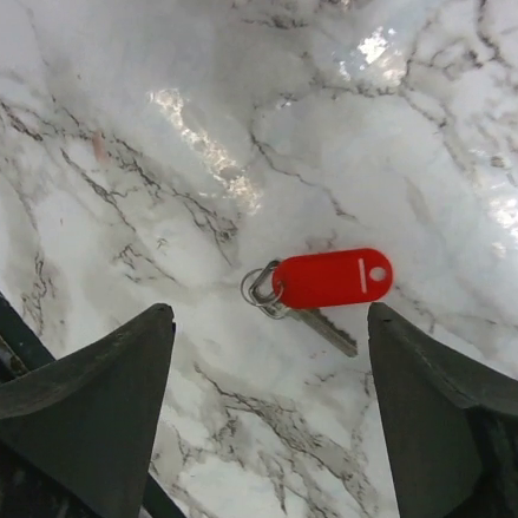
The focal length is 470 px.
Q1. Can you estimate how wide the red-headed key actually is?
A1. 2.2 cm

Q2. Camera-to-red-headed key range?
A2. 18.7 cm

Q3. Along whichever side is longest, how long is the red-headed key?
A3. 4.8 cm

